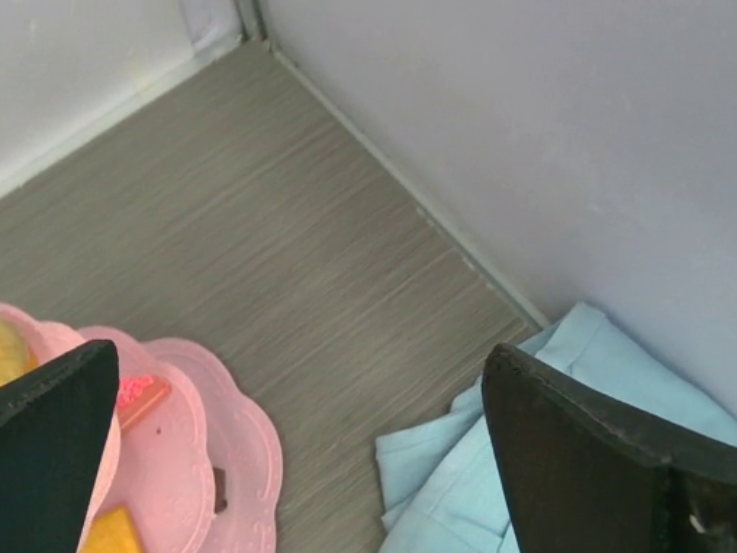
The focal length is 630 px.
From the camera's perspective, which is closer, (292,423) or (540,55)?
(540,55)

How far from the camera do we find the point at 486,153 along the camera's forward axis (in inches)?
18.59

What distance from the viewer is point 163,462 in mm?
384

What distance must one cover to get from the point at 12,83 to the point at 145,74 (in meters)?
0.13

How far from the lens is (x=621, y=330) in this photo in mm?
466

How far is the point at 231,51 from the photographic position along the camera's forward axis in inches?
25.73

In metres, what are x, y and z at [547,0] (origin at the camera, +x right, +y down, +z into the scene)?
(0.092, -0.142, 0.333)

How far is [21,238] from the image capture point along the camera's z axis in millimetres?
574

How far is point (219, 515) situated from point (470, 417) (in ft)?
0.66

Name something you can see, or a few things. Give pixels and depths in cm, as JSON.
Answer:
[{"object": "stand", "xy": [193, 433], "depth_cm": 38.6}]

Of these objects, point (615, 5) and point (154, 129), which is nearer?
point (615, 5)

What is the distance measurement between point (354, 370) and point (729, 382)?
25.5 cm

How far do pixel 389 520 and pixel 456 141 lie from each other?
285mm

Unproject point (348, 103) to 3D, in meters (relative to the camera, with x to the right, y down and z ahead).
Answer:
(-0.020, -0.168, 0.613)

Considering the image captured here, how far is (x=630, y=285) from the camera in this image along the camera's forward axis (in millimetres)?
433

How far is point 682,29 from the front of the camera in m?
0.28

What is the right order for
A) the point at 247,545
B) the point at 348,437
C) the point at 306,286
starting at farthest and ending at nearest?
the point at 306,286
the point at 348,437
the point at 247,545

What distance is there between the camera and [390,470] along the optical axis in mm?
456
